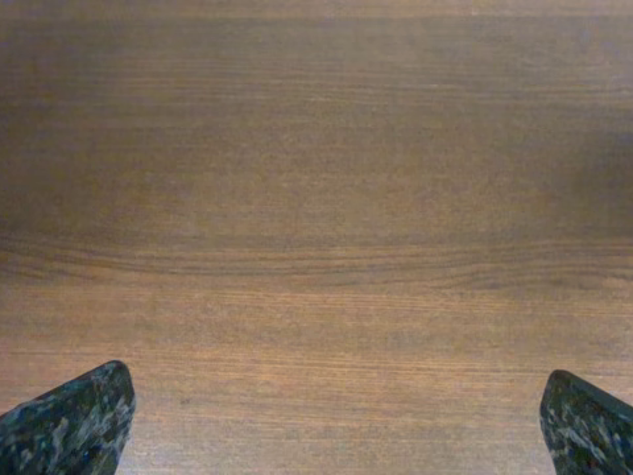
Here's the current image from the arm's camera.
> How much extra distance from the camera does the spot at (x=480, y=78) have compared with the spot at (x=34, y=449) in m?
0.32 m
